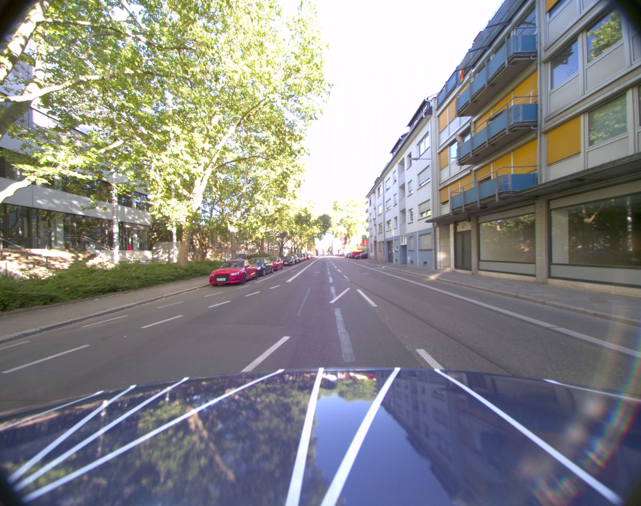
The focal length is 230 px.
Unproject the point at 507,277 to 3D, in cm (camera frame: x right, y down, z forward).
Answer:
(893, 107, 1080)

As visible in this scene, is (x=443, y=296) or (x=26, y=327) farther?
(x=443, y=296)

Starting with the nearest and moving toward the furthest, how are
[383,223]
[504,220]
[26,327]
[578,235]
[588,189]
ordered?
[26,327] → [588,189] → [504,220] → [578,235] → [383,223]

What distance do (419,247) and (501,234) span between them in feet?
26.4

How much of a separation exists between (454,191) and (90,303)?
19.6m

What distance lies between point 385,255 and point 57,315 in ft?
101

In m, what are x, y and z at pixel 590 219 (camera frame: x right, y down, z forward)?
(15.11, -2.02, 12.66)

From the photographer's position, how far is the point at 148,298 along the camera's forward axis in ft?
31.2

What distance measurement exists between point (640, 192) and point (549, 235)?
270 centimetres

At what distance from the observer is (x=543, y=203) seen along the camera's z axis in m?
8.87

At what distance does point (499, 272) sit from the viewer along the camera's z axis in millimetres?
11341

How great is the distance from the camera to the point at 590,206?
7.39 m

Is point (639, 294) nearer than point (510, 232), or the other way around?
point (639, 294)

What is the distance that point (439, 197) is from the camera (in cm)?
1696

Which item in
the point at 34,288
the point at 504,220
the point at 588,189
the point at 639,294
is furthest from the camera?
the point at 504,220

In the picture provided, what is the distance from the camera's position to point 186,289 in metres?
11.5

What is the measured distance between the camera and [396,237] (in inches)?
1085

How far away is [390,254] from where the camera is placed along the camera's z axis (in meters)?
31.4

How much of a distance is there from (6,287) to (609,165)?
1832cm

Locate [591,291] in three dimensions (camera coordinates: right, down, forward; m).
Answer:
(8.87, 1.18, 7.41)

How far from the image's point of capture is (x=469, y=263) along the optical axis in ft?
45.1

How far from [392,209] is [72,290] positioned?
28445 millimetres

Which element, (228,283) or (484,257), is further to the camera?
(484,257)
